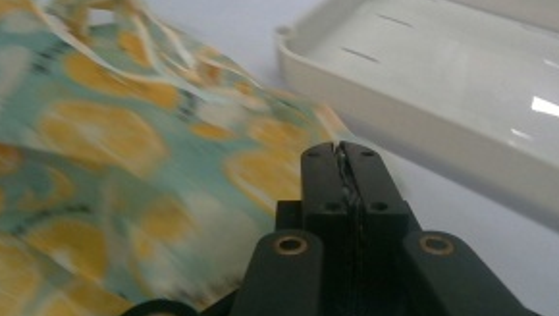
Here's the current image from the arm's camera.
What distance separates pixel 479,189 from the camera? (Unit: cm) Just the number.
25.8

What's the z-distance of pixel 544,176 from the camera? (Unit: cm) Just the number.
23.0

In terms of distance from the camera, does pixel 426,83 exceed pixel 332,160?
yes

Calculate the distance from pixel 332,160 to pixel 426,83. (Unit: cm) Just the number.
25.3

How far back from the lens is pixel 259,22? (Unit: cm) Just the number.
39.7

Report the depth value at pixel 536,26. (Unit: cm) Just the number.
36.0

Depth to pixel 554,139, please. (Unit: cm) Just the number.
27.8

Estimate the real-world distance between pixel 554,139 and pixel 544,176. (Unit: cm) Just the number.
6.6

